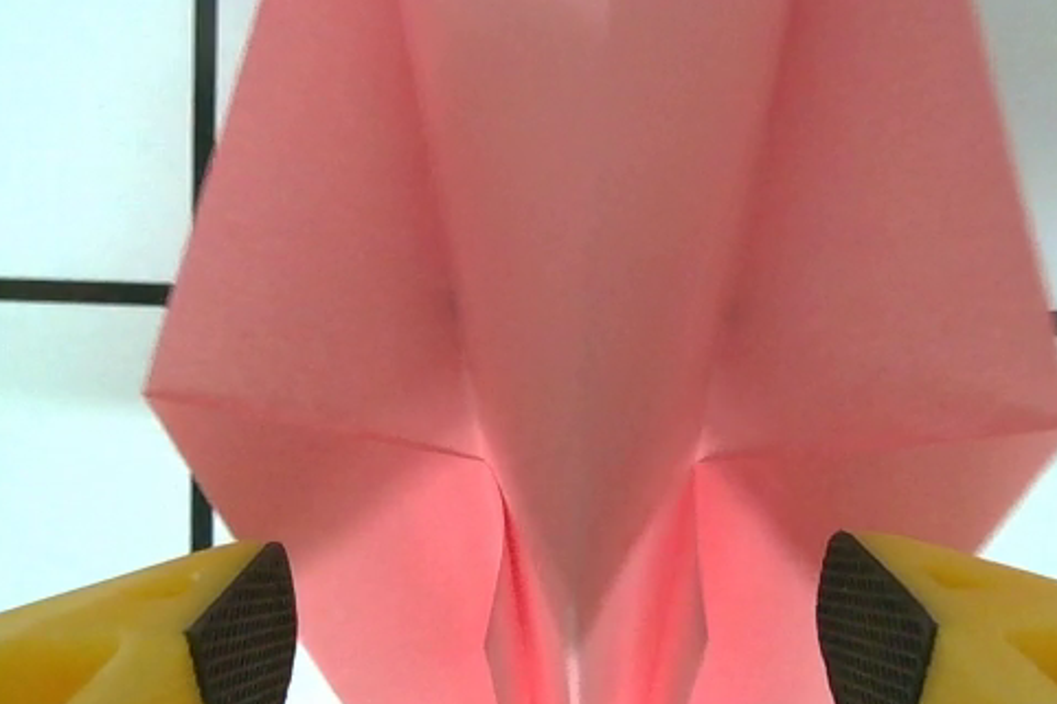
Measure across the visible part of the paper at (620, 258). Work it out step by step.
Physical size: about 13.4 cm
Edge pixels: (183, 263), (1034, 255)
Apparent size = sqrt((1034 - 183)^2 + (263 - 255)^2) = 851 px
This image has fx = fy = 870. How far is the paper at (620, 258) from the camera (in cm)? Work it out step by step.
Depth = focal length * physical size / apparent size = 870 * 13.4 / 851 = 13.7 cm
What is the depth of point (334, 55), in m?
0.140
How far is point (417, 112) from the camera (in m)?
0.144
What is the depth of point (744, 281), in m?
0.141
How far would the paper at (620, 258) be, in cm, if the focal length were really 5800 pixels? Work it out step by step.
Depth = focal length * physical size / apparent size = 5800 * 13.4 / 851 = 91.3 cm
